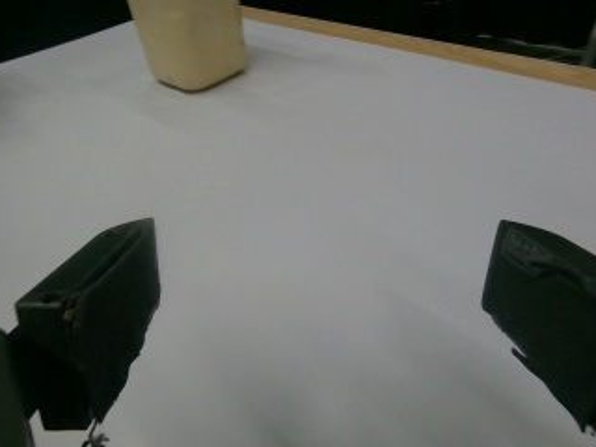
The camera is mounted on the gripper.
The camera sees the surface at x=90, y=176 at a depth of 30.0 cm.
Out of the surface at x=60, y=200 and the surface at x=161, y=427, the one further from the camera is the surface at x=60, y=200.
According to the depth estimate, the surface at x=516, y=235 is 8.3 cm from the camera.
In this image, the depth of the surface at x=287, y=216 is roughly 24.8 cm.
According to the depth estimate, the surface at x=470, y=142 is 29.2 cm from the camera.
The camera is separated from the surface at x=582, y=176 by 25.5 cm.
